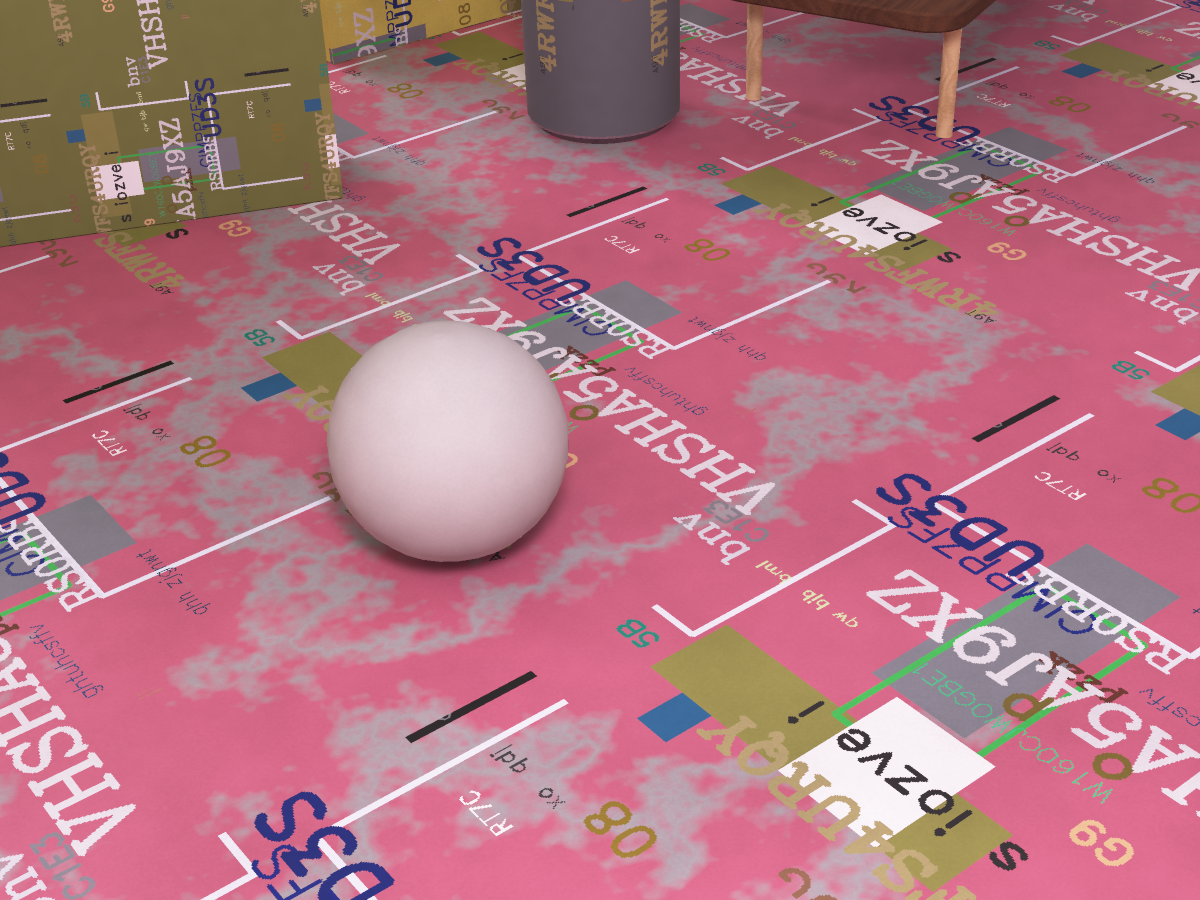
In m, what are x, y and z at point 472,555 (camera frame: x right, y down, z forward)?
(-0.035, 0.029, 0.470)

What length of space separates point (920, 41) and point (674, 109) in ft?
0.496

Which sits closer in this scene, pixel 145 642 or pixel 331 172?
pixel 145 642

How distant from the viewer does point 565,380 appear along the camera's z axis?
22.39 inches

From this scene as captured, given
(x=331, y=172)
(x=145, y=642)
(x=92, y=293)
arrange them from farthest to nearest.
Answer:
(x=331, y=172) > (x=92, y=293) > (x=145, y=642)

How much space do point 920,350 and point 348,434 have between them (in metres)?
0.214

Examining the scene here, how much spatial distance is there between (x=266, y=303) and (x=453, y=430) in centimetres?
19.6

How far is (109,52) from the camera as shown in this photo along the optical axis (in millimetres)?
632

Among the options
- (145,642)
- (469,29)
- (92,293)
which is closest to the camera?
(145,642)

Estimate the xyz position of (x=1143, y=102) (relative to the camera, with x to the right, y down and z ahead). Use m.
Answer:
(0.235, -0.150, 0.746)

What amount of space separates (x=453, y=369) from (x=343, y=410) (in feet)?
0.108

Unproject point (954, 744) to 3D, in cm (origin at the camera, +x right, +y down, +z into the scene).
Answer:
(8.7, 7.2, 42.2)

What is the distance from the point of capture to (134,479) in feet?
1.731

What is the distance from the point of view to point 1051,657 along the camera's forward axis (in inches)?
17.63

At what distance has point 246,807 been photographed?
0.411 metres

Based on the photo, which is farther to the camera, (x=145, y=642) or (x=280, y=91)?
(x=280, y=91)

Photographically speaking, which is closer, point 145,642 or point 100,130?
point 145,642

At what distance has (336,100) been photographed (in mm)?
774

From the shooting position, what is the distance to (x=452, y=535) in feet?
1.502

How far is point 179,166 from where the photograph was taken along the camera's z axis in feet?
2.174

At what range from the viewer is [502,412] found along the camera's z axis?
1.481ft

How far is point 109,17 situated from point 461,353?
25.7 cm

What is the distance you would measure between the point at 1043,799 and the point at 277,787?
182 millimetres
